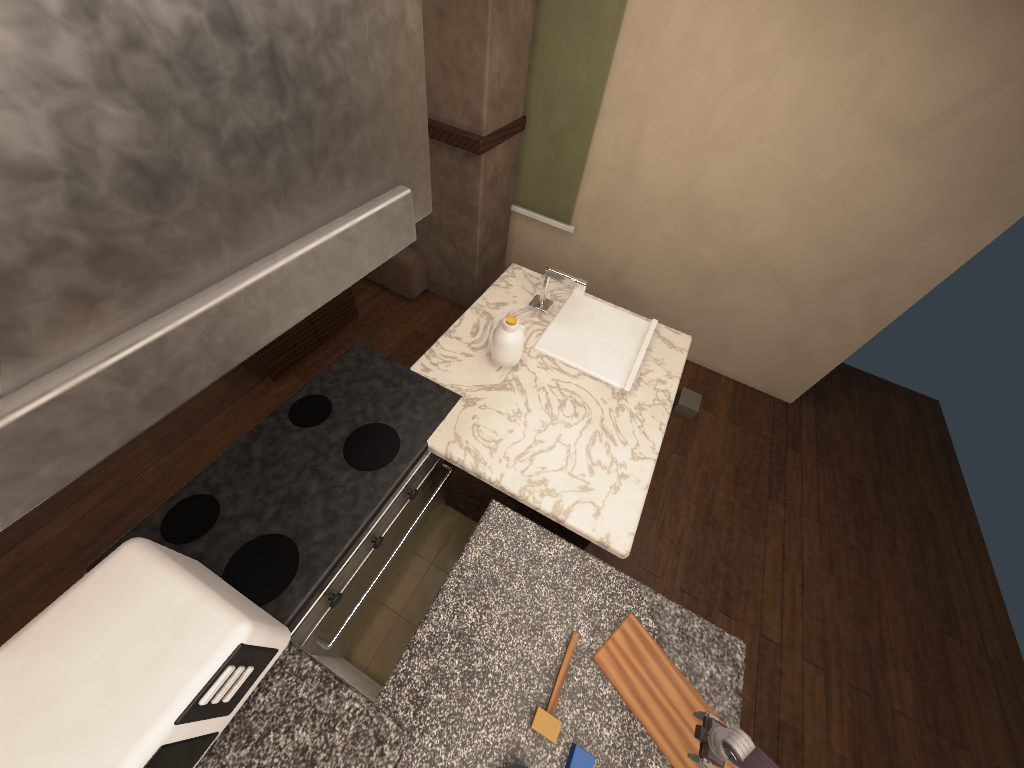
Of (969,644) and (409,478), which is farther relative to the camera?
(969,644)

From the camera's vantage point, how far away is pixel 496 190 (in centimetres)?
312.0

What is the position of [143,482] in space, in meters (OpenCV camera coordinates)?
(-2.449, 0.655, 2.448)

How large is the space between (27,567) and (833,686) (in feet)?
15.568

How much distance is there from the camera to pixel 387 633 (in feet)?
6.887

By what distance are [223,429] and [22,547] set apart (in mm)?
1110

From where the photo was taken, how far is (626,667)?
138.7cm

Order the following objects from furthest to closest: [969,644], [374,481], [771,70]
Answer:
[969,644] > [771,70] > [374,481]

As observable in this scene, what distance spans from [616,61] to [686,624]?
10.915 feet

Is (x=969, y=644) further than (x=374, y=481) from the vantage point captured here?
Yes

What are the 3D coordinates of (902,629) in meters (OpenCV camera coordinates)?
(2.596, 1.632, 2.448)

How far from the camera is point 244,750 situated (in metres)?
1.140

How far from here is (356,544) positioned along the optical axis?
153.3cm

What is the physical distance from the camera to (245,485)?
1.577 meters

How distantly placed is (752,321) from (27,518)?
17.525 ft

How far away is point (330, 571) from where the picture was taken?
1.429m

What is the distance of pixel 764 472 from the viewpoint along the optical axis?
10.092ft

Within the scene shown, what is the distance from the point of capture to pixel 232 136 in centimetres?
78.1

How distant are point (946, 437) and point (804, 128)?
3.433 m

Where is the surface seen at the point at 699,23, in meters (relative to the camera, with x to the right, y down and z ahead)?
(1.124, -2.161, 2.207)

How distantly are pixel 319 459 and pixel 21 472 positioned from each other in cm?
103.0

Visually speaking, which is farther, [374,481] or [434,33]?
[434,33]

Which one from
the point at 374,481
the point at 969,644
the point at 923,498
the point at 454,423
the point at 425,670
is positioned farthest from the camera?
the point at 923,498
